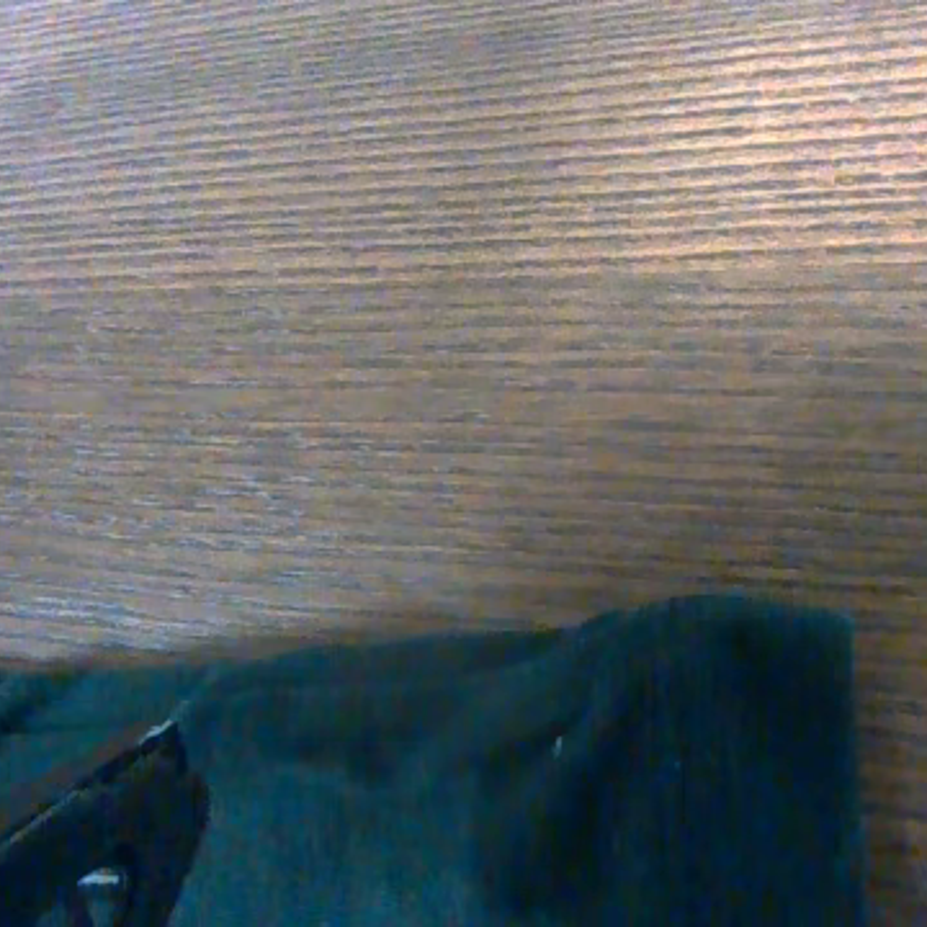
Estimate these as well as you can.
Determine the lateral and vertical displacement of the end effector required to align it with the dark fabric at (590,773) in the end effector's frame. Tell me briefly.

That's 0.1 in right and 0.5 in down.

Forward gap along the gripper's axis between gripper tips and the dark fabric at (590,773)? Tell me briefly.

Around 0.4 in to go.

